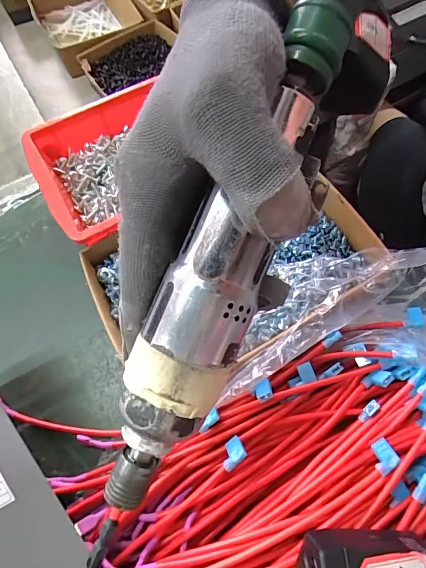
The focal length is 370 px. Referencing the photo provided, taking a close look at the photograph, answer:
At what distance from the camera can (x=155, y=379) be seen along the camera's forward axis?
0.473 feet

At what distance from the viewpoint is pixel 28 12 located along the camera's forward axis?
0.603m

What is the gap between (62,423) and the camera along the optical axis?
292mm

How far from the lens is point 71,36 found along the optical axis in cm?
59.2

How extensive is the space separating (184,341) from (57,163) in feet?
0.960

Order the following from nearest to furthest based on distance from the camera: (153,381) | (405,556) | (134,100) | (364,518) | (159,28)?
1. (153,381)
2. (405,556)
3. (364,518)
4. (134,100)
5. (159,28)

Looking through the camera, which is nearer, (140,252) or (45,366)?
(140,252)

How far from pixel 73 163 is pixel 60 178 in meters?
0.021

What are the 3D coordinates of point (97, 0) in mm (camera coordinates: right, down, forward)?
(-182, -454, 618)

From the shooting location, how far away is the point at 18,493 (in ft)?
0.620

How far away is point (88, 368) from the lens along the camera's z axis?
311 millimetres

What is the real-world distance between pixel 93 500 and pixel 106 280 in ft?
0.503

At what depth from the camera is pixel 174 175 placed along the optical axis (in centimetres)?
14.2

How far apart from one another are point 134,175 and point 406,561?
21.0 cm

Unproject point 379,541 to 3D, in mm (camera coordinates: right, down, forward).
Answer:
(82, 127, 177)

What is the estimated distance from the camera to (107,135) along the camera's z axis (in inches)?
14.59

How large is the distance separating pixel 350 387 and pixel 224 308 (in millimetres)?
152

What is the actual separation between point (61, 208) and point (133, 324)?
175 mm

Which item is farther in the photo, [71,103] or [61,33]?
[61,33]

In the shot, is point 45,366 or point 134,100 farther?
point 134,100

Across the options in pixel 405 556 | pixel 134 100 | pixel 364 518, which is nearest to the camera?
pixel 405 556

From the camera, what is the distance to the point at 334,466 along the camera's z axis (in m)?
0.233

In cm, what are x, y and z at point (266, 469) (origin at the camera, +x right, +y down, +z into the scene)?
(3.6, 12.1, 24.1)
